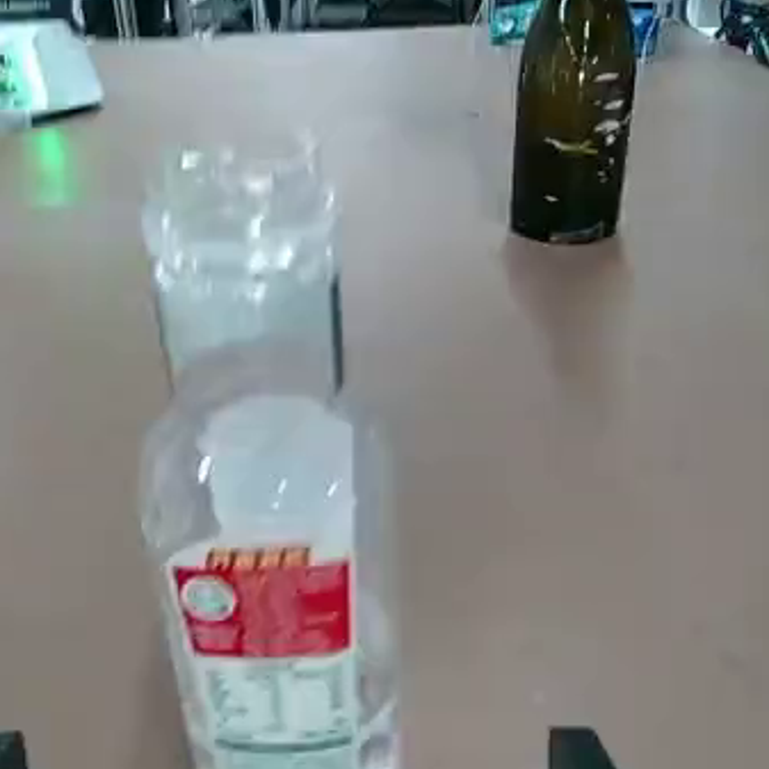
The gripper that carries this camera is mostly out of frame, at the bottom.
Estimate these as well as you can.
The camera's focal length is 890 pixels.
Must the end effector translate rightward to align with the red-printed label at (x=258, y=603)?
No.
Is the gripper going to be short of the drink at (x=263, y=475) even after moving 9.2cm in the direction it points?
No.
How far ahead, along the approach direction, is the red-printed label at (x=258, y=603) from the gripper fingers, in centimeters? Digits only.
5.2
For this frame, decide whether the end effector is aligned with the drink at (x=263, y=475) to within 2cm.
No.
